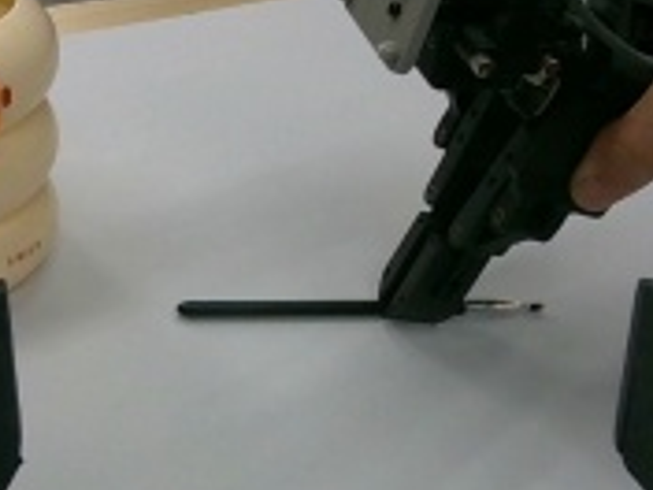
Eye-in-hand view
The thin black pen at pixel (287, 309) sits 309 millimeters from the camera.
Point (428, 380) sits 298 millimeters from the camera.
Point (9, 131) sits 251 millimeters from the camera.
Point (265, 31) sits 554 millimeters from the camera.
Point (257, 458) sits 251 millimeters from the camera.
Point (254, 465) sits 248 millimeters from the camera.
